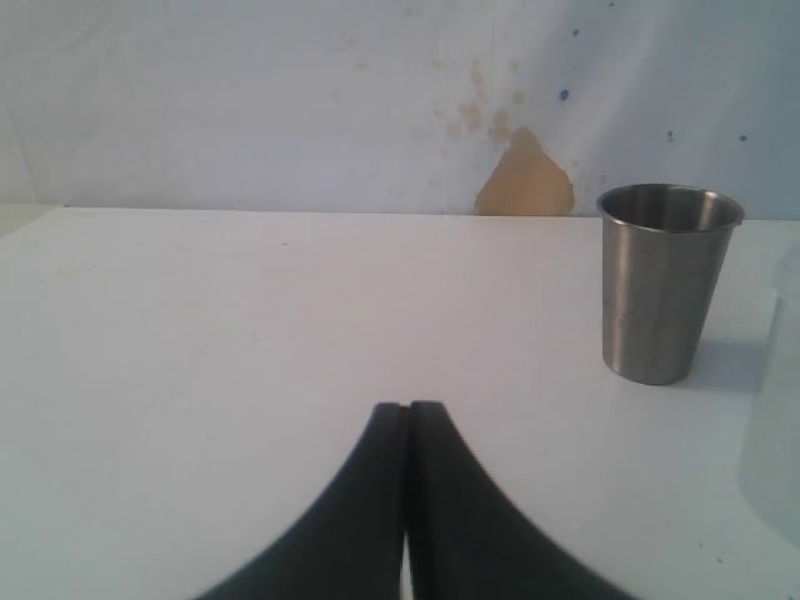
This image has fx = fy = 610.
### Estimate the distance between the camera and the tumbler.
38.2 centimetres

